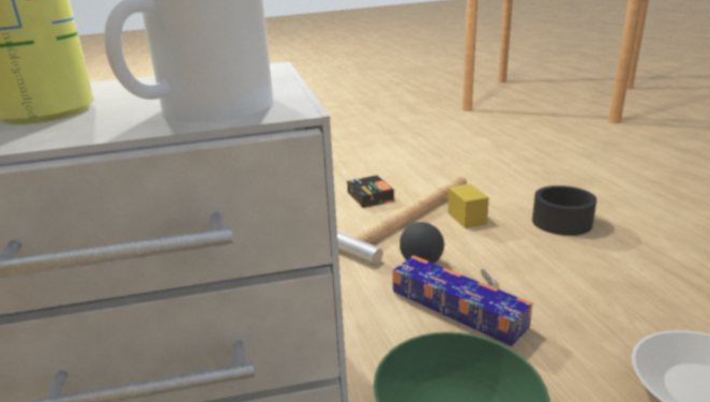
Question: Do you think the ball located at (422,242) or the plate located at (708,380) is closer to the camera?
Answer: Looks like the plate.

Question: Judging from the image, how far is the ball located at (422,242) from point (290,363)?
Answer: About 37.7 cm, straight-line.

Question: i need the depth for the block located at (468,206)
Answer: Roughly 87.7 cm.

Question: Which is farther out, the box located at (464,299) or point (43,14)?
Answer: The box located at (464,299) is the more distant one.

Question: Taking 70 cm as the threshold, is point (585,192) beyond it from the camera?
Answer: Yes

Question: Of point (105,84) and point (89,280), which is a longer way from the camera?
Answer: Probably point (105,84).

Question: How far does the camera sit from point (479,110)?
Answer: 153.7 cm, roughly.

